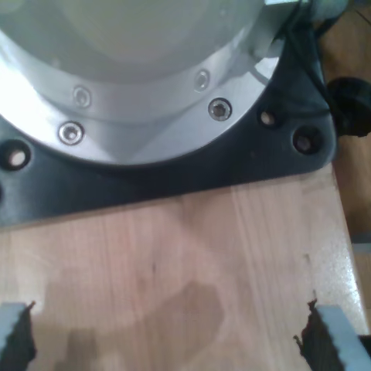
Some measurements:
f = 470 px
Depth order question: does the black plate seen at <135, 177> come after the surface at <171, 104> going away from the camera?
yep
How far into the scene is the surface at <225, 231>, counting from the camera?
Roughly 18.2 cm.
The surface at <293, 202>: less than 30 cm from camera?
yep
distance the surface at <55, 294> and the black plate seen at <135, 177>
5.3 cm or so.
